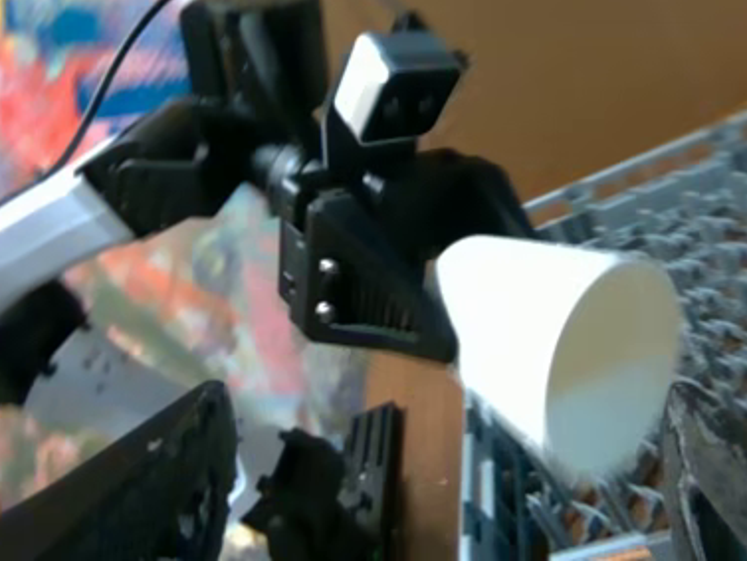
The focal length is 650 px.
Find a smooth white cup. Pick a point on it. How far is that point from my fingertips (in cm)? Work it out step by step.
Where the fingertips would meet: pixel (438, 437), depth ≈ 9.5 cm
Smooth white cup: pixel (567, 314), depth ≈ 19.9 cm
Forward = object depth − fingertip depth = 19.9 − 9.5 = 10.4 cm
Right of the fingertips ≈ 4.0 cm
Down from the fingertips ≈ 0.0 cm
Straight-line distance = √(forward² + right² + down²) = √(10.4² + 4.0² + 0.0²) = 11.1 cm
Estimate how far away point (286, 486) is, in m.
0.539
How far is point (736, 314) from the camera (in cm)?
63.8
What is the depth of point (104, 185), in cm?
35.4
